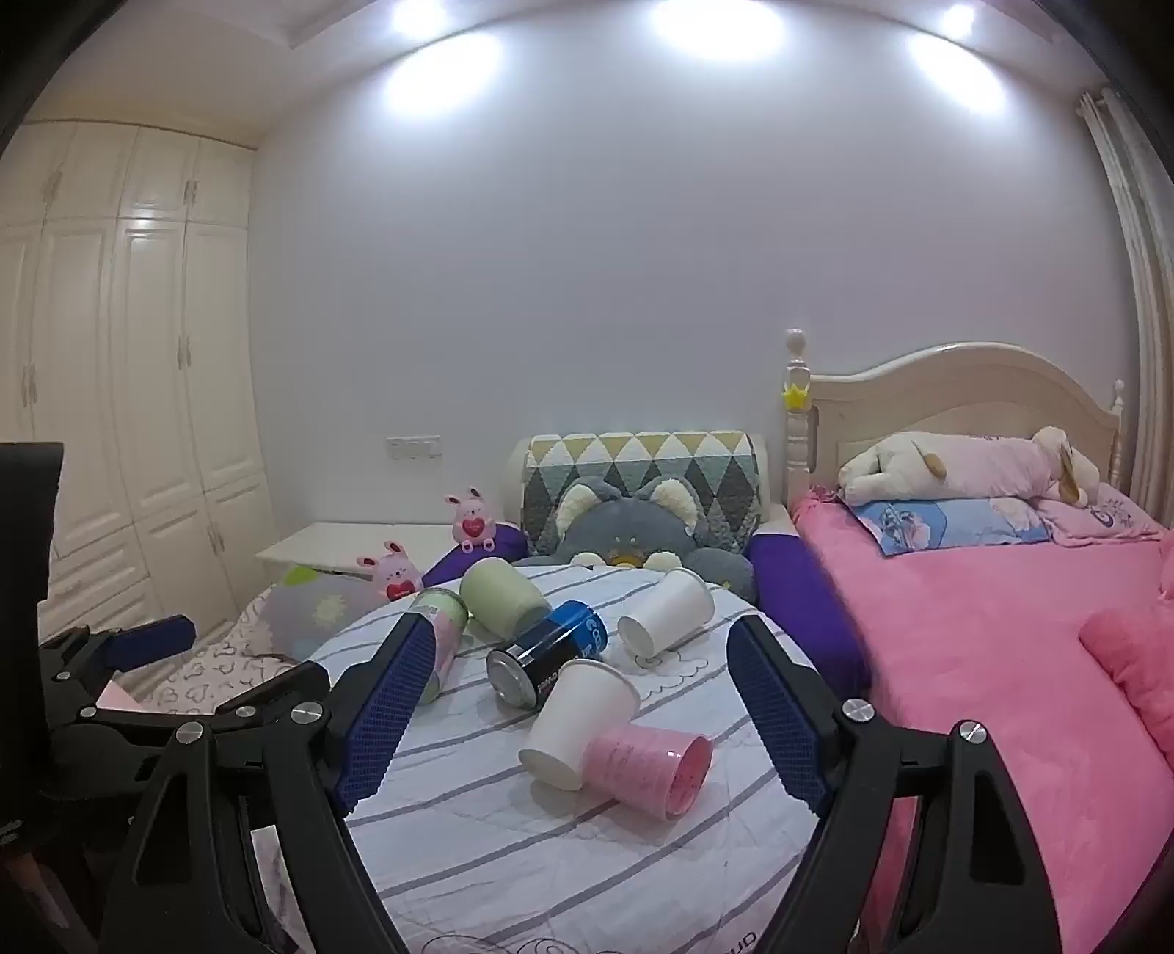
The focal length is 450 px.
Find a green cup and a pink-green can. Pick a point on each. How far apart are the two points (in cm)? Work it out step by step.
Green cup: pixel (502, 605), depth ≈ 48.2 cm
Pink-green can: pixel (444, 624), depth ≈ 44.7 cm
Offset in the image plane ≈ 5.8 cm
Depth offset = 48.2 - 44.7 = 3.5 cm
Straight-line distance = √(offset in the image plane² + depth offset²) = √(5.8² + 3.5²) = 6.8 cm
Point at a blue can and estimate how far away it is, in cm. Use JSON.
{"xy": [547, 653], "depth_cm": 39.3}
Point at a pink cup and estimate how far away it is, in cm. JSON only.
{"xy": [650, 766], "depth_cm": 25.0}
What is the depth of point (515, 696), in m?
0.381
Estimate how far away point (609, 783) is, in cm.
25.9
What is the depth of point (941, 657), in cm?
53.0
